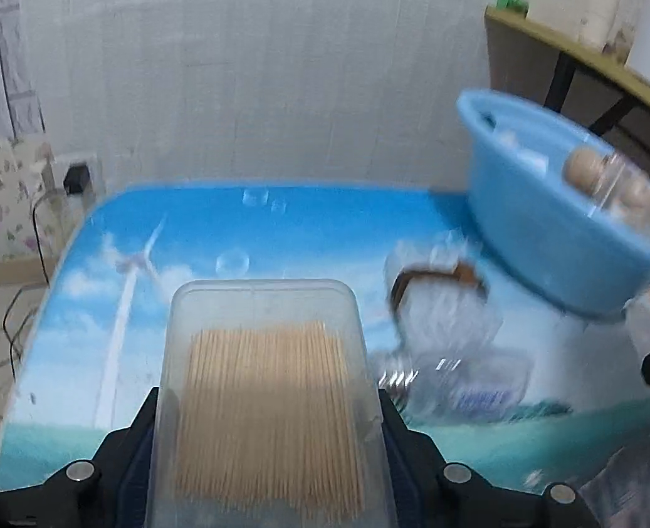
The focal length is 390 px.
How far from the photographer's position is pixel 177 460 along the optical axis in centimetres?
8.2

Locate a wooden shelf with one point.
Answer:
(637, 86)

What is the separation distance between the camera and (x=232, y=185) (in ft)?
1.02

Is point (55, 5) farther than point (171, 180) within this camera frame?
No

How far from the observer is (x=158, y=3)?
51.0 cm

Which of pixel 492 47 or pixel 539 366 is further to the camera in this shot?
pixel 492 47

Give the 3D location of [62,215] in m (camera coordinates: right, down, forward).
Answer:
(-0.602, -0.127, 0.742)

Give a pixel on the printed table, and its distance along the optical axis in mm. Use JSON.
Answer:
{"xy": [202, 267], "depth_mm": 235}

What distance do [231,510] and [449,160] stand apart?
0.92m

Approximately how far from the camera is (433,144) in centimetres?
84.1

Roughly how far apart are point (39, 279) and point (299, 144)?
2.512 feet

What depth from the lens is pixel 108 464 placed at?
69 millimetres

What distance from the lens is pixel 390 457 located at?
9.0 cm

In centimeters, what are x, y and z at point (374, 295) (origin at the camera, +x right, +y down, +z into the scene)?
(3.1, 1.9, 23.9)

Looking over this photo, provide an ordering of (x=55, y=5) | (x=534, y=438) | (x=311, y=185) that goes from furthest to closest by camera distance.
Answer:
(x=55, y=5), (x=311, y=185), (x=534, y=438)

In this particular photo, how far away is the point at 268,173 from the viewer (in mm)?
810

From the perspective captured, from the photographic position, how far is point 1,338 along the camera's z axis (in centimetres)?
69.7

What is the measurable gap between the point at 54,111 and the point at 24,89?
0.09 m

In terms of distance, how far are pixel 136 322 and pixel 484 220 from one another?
25.8cm
